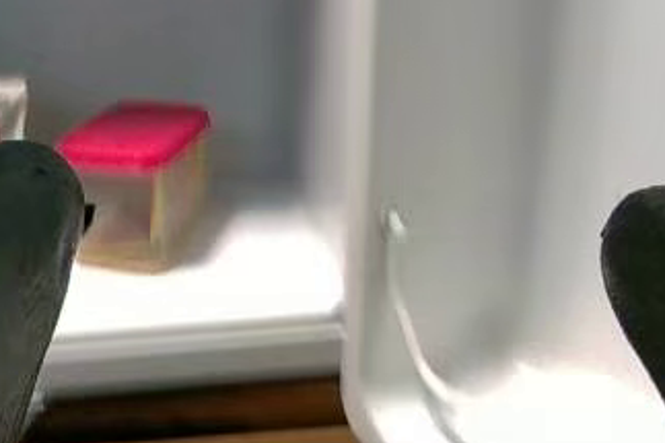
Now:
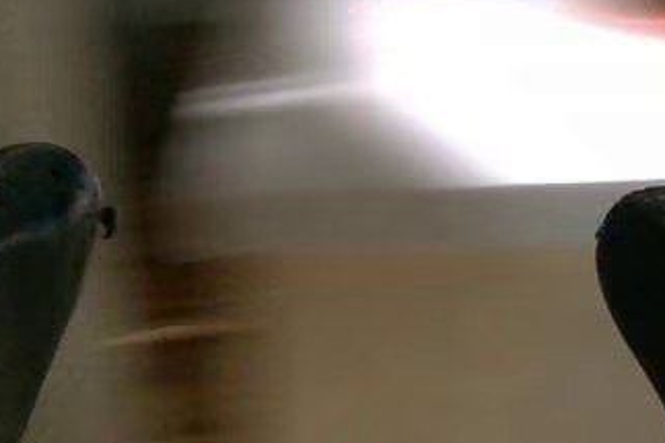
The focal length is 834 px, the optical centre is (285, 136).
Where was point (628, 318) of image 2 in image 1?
on the gripper
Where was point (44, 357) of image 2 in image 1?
on the gripper
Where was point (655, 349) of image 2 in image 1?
on the gripper
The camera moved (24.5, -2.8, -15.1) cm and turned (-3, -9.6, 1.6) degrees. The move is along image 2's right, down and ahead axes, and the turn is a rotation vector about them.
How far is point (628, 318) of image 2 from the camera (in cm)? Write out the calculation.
Match in image 1: it moves with the camera, so can't triangulate
Depth by eye ≈ 9.5 cm
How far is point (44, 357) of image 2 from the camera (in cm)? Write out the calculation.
Match in image 1: it moves with the camera, so can't triangulate
Depth by eye ≈ 8.6 cm
